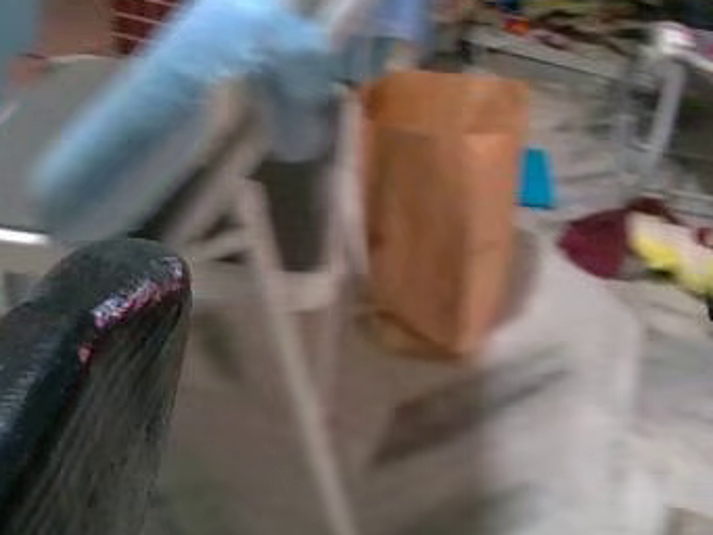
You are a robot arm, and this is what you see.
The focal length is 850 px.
- pale blue seat visible? Yes or no?
- Yes
- Depth reading at pixel (680,508)? In inches, please. Round it.
- The distance between the lens and pixel (680,508) is 41 inches.
- Length of the straight line joining the brown paper bag at (446,203) and pixel (103,212)? In inches, please. Round it.
- In the real scene, the brown paper bag at (446,203) and pixel (103,212) are separated by 21 inches, point to point.
- Guess how far pixel (412,314) is from the lens. In inches, please. Round it.
- Looking through the camera, pixel (412,314) is about 48 inches away.
